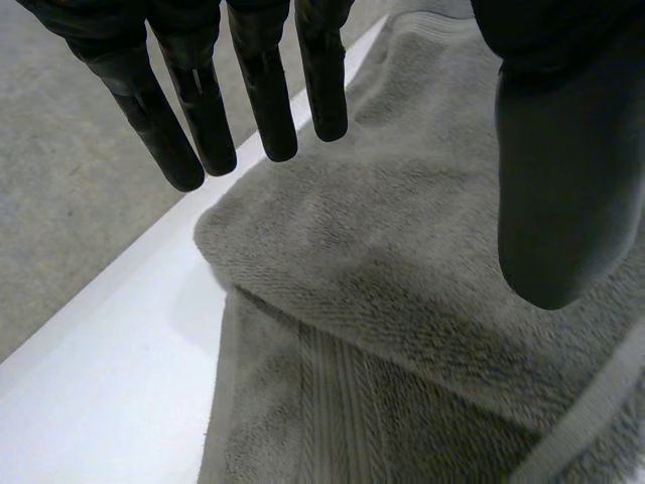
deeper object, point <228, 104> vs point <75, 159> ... point <228, 104>
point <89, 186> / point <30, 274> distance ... 163 mm
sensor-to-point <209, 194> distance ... 633 mm
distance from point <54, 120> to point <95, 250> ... 210 mm
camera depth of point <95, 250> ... 656 mm
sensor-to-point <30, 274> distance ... 611 mm
